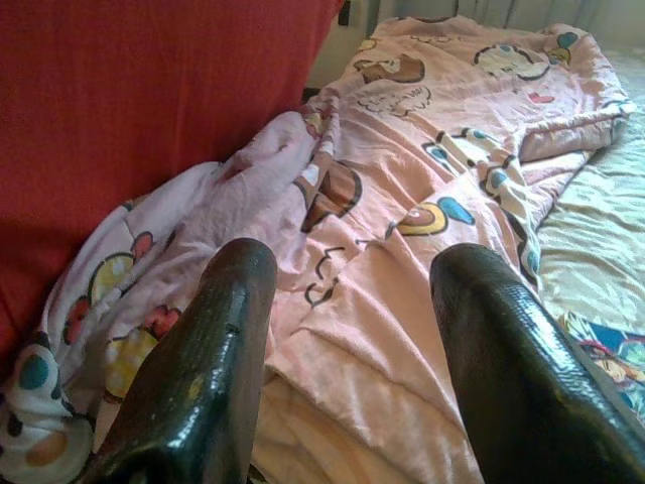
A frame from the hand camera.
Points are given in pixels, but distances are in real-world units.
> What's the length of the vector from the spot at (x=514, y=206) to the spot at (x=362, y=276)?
23 cm
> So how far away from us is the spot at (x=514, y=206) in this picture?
50 cm
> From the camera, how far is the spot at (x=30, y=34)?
25 cm
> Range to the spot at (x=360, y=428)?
33 cm
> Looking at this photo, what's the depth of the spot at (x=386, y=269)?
41 cm
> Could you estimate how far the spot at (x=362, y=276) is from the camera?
41 cm
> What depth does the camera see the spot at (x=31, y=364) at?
35 cm
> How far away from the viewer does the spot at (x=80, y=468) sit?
36 cm
